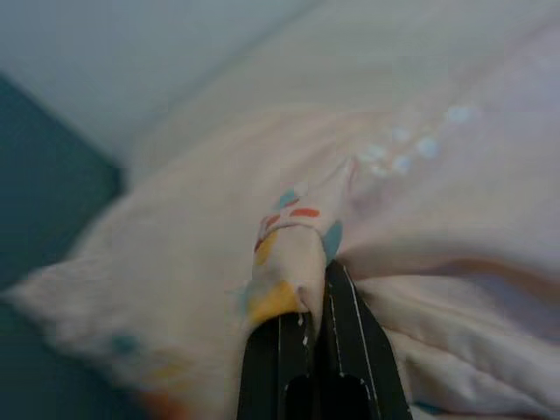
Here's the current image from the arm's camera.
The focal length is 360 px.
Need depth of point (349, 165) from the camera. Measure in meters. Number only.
0.107
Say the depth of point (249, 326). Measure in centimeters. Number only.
7.4
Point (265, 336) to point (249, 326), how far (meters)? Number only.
0.004
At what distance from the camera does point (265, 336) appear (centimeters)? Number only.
7.2
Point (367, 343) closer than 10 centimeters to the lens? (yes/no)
yes
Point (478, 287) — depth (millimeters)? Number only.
95
